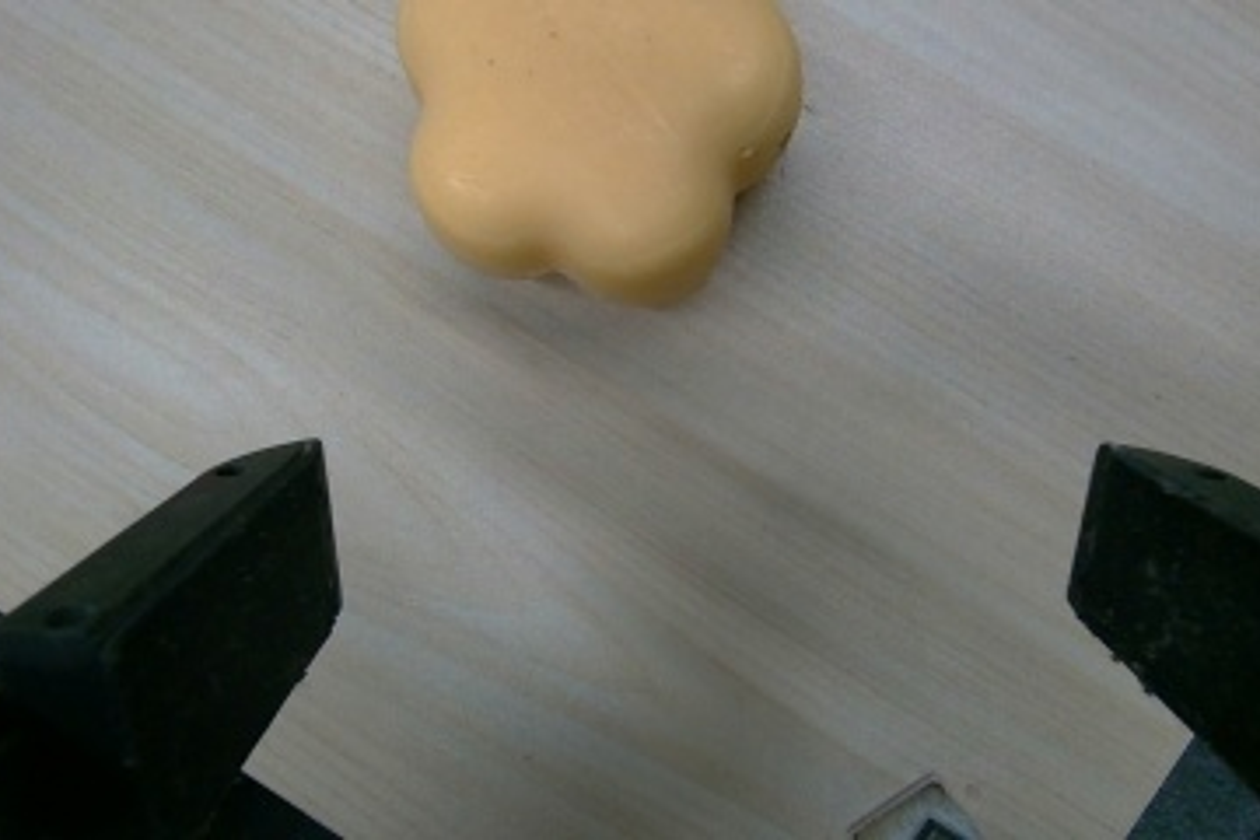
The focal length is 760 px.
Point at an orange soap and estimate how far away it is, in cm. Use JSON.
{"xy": [603, 134], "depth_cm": 10.9}
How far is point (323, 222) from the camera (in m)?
0.150
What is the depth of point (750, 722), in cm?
14.7
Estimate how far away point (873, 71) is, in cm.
14.0
